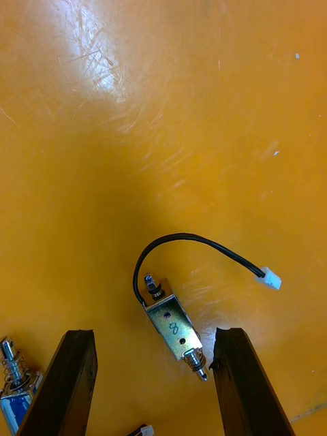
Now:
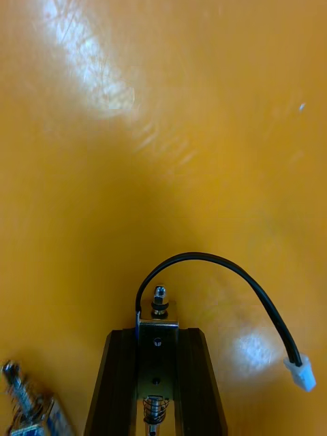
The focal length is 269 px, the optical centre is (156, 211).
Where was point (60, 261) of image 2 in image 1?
[59, 259]
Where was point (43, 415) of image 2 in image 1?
[30, 385]
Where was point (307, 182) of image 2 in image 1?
[273, 216]
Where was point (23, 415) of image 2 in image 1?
[13, 383]
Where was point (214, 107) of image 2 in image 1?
[203, 146]
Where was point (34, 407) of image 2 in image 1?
[22, 377]
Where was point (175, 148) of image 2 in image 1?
[167, 176]
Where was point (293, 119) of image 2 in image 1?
[269, 163]
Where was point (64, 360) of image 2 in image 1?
[52, 341]
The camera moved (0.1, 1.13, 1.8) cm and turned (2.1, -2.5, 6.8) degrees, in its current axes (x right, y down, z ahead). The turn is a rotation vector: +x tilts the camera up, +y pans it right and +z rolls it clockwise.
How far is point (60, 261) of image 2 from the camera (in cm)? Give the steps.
Match in image 1: (59, 259)
Lens distortion: small
Corrected for the turn = (59, 259) rotated by (-2.1, 2.5, -6.8) degrees = (78, 279)
Parallax in x = 78 - 60 = 18 px
Pixels from centre = 78 - 156 = -78 px
Depth = (focal length * move right - pixels from centre * move ahead) / parallax = (269 * 0.1 - (-78) * 1.8) / 18 = (26.9 - (-140.4)) / 18 = 167.3 / 18 = 9.3 cm
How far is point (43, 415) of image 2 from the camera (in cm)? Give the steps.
Match in image 1: (30, 385)
Lens distortion: small
Corrected for the turn = (30, 385) rotated by (-2.1, 2.5, -6.8) degrees = (63, 409)
Parallax in x = 63 - 43 = 20 px
Pixels from centre = 63 - 156 = -93 px
Depth = (focal length * move right - pixels from centre * move ahead) / parallax = (269 * 0.1 - (-93) * 1.8) / 20 = (26.9 - (-167.4)) / 20 = 194.3 / 20 = 9.7 cm
